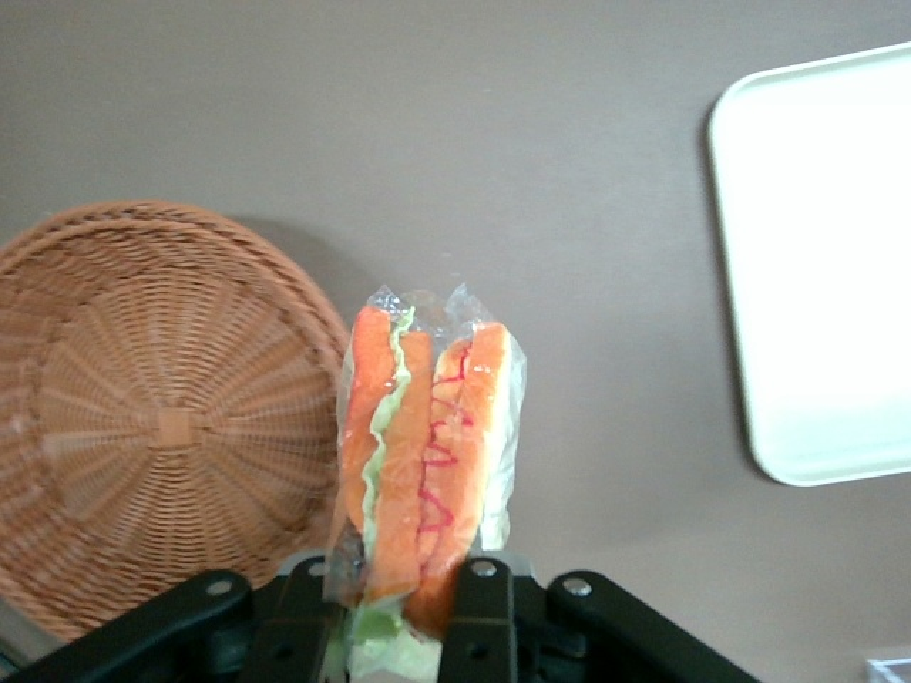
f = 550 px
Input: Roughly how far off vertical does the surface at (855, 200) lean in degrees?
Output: About 89 deg
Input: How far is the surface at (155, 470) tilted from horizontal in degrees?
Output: About 1 deg
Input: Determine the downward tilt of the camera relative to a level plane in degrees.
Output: About 84 deg
